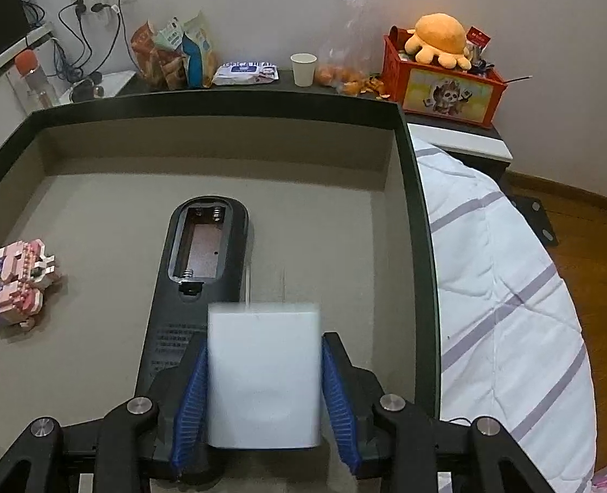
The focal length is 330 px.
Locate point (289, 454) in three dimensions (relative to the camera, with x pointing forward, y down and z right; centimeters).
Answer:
(12.2, 8.8, -0.4)

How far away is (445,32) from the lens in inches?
26.64

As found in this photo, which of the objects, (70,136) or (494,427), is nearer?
(494,427)

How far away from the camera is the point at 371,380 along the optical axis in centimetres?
9.1

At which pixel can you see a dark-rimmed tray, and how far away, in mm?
(423, 267), 122 mm

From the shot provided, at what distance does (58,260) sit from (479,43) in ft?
3.718

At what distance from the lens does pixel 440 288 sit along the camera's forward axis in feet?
0.570

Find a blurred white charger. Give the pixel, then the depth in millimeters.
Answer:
(263,373), 99 millimeters

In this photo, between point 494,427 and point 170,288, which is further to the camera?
point 170,288

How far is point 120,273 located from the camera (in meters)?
0.171

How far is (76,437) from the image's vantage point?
59mm

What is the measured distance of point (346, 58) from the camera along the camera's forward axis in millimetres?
857

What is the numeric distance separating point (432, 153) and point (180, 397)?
0.791 feet

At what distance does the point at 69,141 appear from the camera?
0.690 feet

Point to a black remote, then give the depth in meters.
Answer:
(198,278), 0.153 meters

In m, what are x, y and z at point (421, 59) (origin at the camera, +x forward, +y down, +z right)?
(0.729, -0.477, 0.315)

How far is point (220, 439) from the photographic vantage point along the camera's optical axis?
93 millimetres

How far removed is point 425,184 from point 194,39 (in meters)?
0.870

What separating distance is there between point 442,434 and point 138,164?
243 mm
